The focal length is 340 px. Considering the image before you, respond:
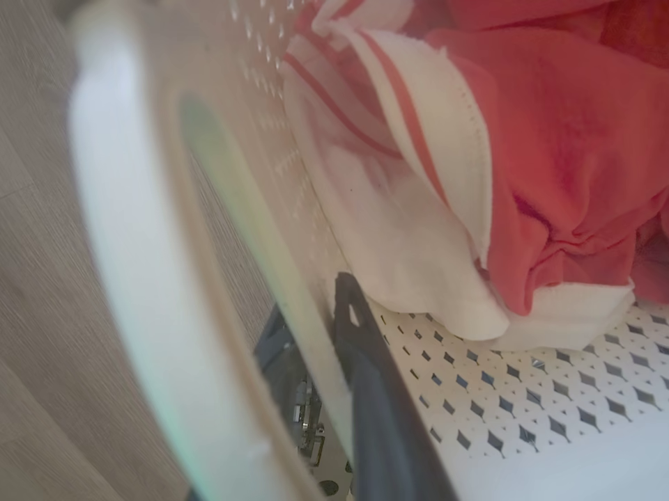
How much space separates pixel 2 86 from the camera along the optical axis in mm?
350

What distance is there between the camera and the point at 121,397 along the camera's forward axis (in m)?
0.49

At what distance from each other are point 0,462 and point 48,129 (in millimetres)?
552

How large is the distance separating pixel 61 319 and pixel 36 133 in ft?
0.79

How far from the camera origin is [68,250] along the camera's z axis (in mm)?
417

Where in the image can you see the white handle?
(124, 229)

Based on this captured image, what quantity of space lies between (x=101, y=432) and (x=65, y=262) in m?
0.28

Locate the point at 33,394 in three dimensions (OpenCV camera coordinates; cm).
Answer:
(-44.0, 21.2, 48.2)

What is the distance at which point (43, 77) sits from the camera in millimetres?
350

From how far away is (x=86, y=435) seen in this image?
1.678 ft

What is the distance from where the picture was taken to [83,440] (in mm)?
514

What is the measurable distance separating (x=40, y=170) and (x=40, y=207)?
0.152 feet

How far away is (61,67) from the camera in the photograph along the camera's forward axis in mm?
338

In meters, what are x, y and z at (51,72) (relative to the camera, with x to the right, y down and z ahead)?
(-0.308, -0.195, 0.349)

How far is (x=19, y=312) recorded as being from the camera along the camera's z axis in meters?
0.44
